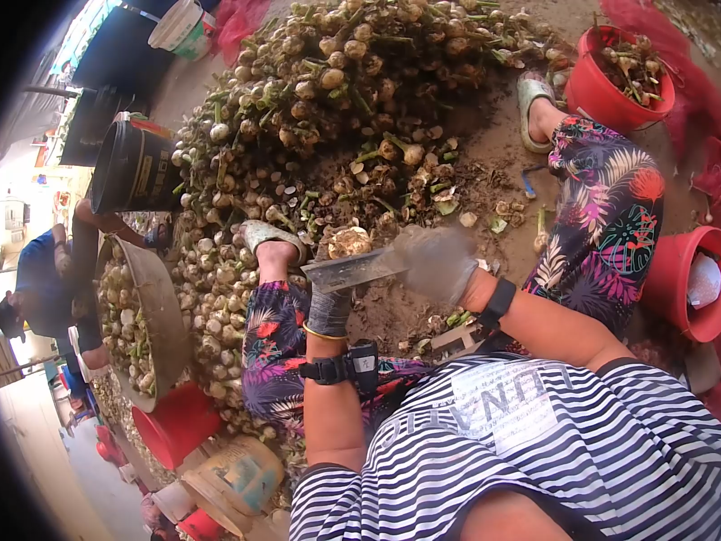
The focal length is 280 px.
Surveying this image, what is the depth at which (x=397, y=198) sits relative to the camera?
663 mm

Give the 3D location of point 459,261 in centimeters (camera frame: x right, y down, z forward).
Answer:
(23.6, -2.3, 63.4)

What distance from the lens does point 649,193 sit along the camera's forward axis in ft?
0.543

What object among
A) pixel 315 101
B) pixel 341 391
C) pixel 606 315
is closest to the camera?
pixel 606 315

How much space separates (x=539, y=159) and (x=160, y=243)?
4.633 feet

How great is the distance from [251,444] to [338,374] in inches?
33.99

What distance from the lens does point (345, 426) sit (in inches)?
12.88

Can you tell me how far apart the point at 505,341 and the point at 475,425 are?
7.26 inches

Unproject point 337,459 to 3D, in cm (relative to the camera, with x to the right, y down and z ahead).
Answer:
(-4.0, 24.3, 30.0)

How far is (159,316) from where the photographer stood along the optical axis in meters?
0.623

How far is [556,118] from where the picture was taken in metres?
0.399

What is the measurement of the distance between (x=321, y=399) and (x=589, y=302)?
36.8 cm

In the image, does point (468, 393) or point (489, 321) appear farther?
point (489, 321)

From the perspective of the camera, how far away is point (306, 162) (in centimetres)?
76.1

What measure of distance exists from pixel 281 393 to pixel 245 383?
0.086 m

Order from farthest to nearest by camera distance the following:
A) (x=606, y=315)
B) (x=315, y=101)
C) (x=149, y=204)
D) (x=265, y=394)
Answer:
(x=149, y=204)
(x=315, y=101)
(x=265, y=394)
(x=606, y=315)

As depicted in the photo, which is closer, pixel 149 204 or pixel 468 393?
pixel 468 393

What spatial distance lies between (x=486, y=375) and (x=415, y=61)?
66.5 cm

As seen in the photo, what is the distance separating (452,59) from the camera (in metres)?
0.487

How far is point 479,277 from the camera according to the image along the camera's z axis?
1.020ft

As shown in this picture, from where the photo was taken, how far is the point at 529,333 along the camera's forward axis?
0.272 metres

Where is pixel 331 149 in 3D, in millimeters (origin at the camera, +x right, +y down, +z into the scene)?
(-90, -337, 728)

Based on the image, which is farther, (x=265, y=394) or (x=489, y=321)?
(x=265, y=394)
